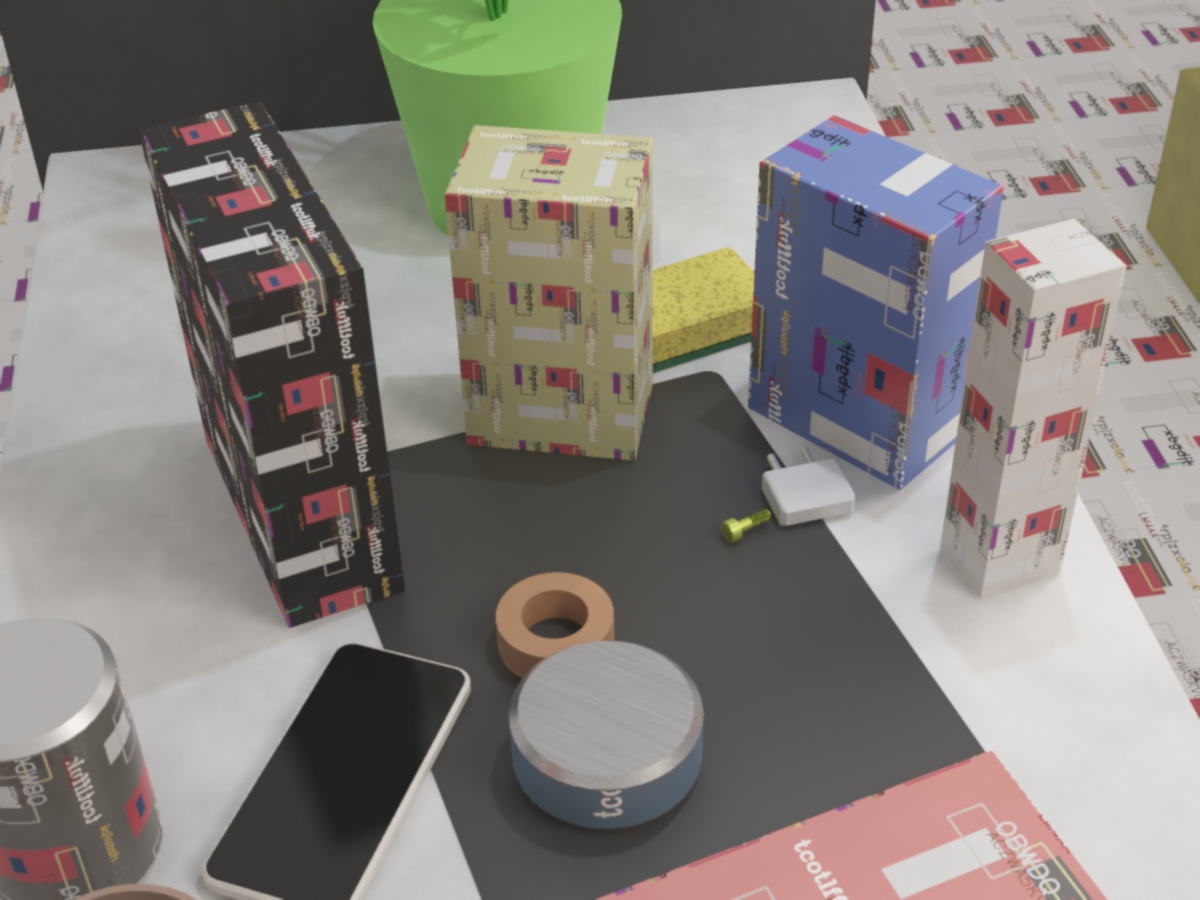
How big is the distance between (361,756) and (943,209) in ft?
1.219

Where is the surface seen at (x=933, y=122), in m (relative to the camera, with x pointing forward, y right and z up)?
(2.662, 0.504, 0.495)

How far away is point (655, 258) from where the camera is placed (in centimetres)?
108.1

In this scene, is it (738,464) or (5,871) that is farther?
(738,464)

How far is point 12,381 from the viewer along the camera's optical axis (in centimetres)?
222.4

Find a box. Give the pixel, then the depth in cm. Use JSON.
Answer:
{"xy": [553, 289], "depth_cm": 87.8}

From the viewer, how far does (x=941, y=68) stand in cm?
278.6

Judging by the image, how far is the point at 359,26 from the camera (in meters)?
1.170

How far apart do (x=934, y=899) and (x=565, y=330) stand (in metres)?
0.337

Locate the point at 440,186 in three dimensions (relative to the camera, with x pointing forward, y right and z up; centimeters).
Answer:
(107.7, -9.8, 16.1)

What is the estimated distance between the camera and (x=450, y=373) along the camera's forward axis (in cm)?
100.5

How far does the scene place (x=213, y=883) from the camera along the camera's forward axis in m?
0.735

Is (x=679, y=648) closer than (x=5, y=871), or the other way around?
(x=5, y=871)

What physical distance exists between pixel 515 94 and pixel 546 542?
0.898 ft

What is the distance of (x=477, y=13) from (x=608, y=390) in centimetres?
27.9

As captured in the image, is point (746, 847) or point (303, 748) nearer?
point (746, 847)

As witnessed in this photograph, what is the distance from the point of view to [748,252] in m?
1.091

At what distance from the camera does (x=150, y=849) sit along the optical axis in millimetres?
742
